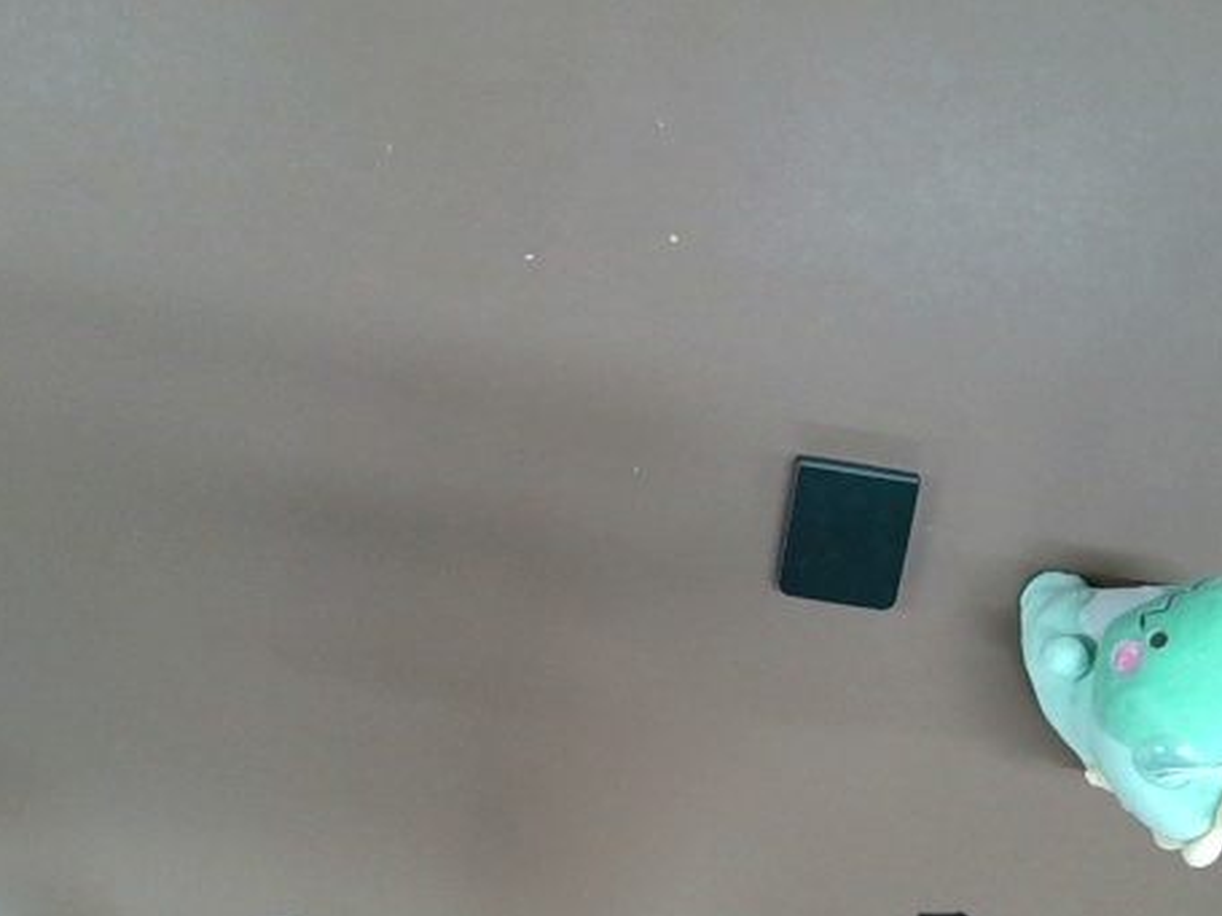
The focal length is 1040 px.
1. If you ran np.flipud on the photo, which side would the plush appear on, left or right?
right
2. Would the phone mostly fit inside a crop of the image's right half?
yes
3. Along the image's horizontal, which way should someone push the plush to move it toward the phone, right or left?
left
